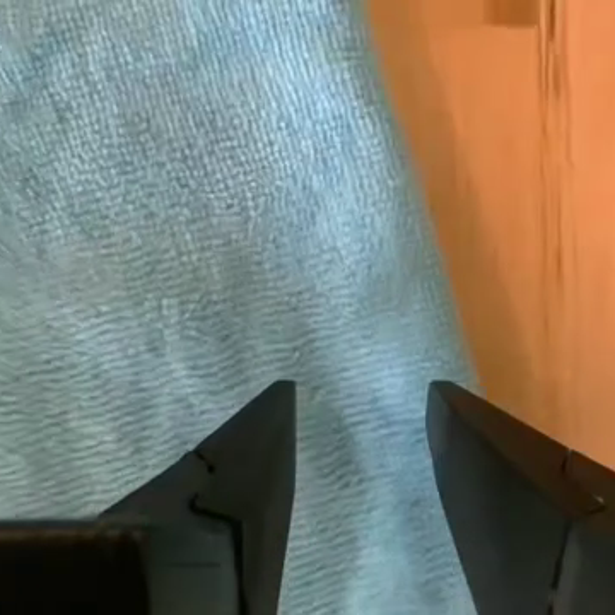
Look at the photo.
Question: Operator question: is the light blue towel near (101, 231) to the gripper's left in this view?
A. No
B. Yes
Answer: B.

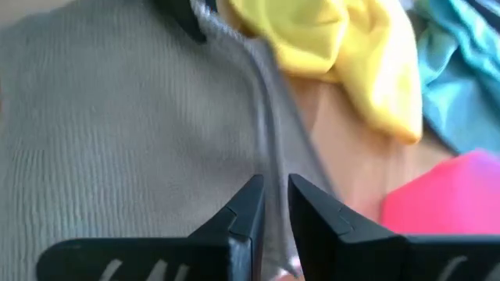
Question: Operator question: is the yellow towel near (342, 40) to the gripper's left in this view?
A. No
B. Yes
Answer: A.

